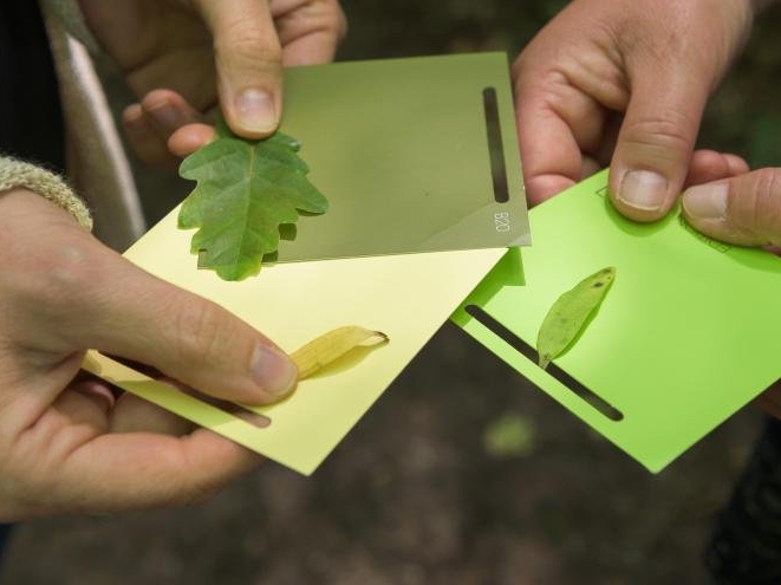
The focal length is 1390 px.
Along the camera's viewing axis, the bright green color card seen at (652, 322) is 46.8 cm out.
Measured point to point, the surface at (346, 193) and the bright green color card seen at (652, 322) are 11.8 cm apart.
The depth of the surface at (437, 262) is 47.5 cm.
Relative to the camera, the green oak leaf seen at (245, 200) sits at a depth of 48.4 cm.
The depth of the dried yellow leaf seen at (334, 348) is 44.6 cm.
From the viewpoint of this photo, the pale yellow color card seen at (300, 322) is 46.1 cm away.
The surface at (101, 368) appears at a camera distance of 45.1 cm.
